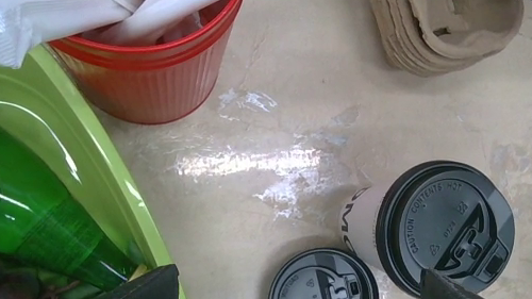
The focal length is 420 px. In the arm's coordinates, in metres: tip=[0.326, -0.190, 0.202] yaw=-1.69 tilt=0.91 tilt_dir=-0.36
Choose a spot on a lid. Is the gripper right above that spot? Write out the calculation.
Lid: pixel (325, 298)
Spot straight below the gripper: (234, 247)
Offset right in the picture ≈ 0.074 m
Offset up in the picture ≈ -0.043 m
Picture right, in the arm's axes = (cos(yaw), sin(yaw)) = (cos(-1.69), sin(-1.69)) = (-0.119, -0.993)
Picture up, in the arm's axes = (-sin(yaw), cos(yaw)) = (0.993, -0.119)
Move = offset right × picture right + offset up × picture up = 0.074 × (-0.119, -0.993) + (-0.043) × (0.993, -0.119) = (-0.052, -0.068) m
Goal = tip + move = (0.326, -0.190) + (-0.052, -0.068) = (0.274, -0.258) m
Distance to move = √((-0.052)² + (-0.068)²) = 0.086 m
Lined up (within 0.02 m)? 0.086 ≥ 0.02, so no
